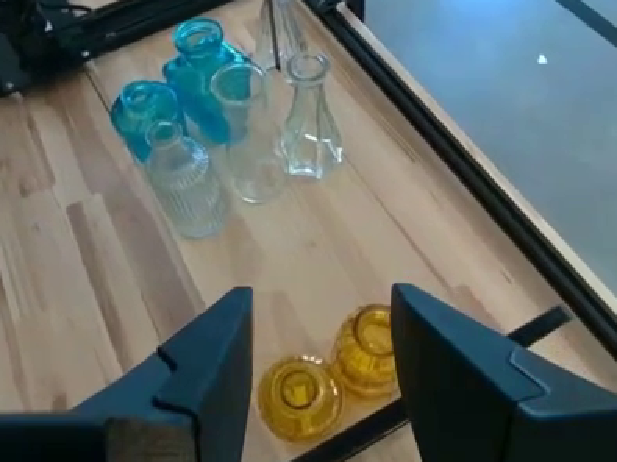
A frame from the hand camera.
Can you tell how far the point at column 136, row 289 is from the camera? 20.6 in.
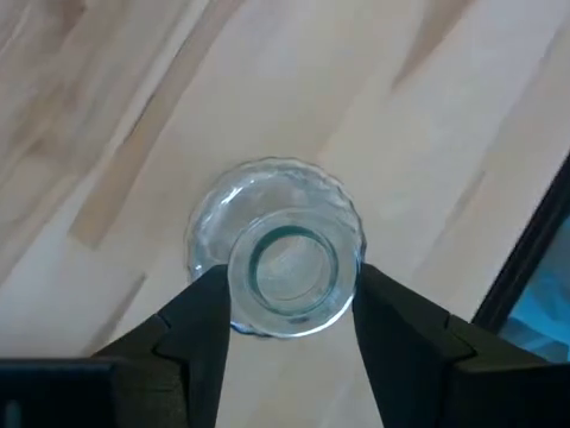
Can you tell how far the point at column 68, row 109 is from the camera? 6.8 in.
